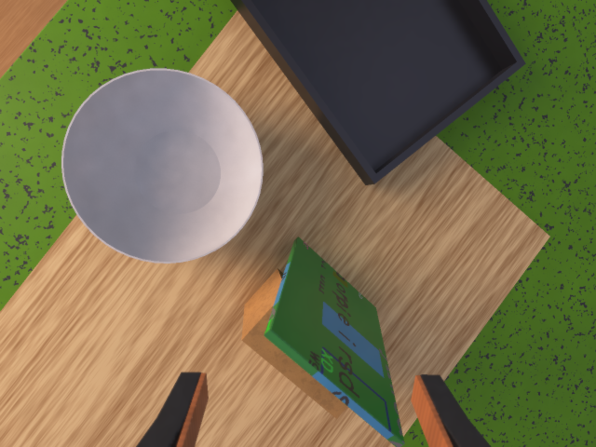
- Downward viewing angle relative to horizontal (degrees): 82
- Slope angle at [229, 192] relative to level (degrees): 31
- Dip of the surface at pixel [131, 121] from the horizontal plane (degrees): 35
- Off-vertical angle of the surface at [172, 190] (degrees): 90
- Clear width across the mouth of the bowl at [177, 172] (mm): 131
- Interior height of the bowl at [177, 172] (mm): 39
